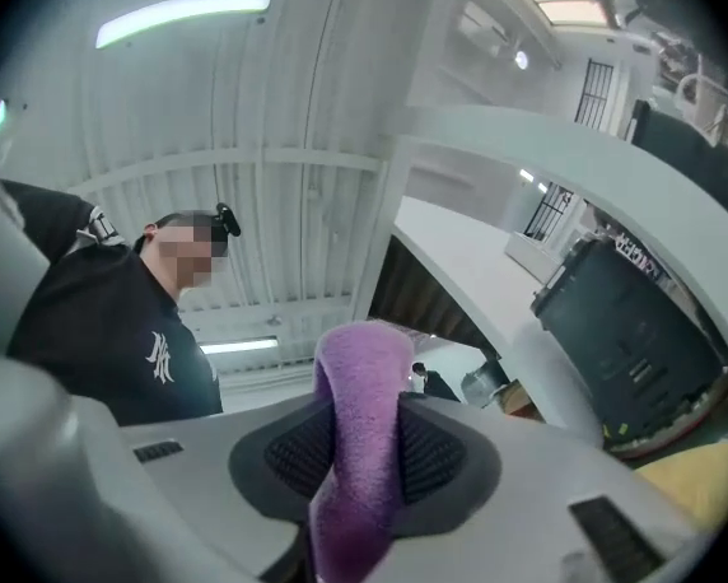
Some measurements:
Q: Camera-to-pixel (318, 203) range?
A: 1.58 m
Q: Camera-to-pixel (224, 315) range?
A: 1.91 m
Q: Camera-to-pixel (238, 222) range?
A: 1.42 m
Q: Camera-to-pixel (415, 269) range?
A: 2.14 m
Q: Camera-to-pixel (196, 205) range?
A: 1.18 m
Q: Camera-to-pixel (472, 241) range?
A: 1.83 m
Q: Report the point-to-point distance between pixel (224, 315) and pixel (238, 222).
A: 1.12 m
